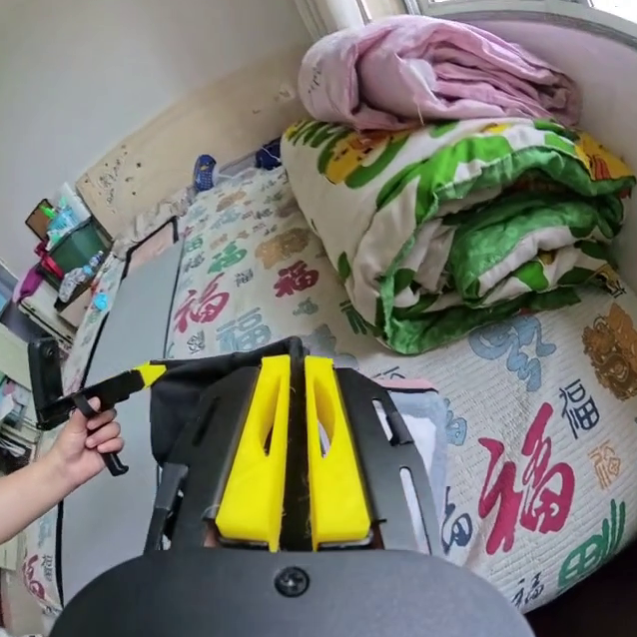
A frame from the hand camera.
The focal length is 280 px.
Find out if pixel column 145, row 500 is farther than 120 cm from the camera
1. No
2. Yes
1
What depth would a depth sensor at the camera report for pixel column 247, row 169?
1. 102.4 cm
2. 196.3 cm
2
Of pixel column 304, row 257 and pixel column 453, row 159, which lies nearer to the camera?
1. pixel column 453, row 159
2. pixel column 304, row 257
1
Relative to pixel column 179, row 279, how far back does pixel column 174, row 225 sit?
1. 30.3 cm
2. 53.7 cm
2
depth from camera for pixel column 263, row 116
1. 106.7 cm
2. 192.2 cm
2
